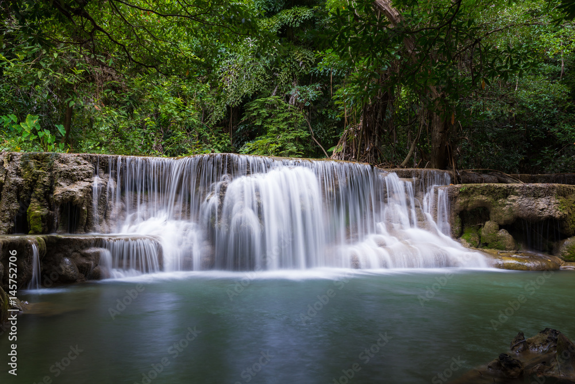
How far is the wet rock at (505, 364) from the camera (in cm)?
301.6
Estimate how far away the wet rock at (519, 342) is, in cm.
350.4
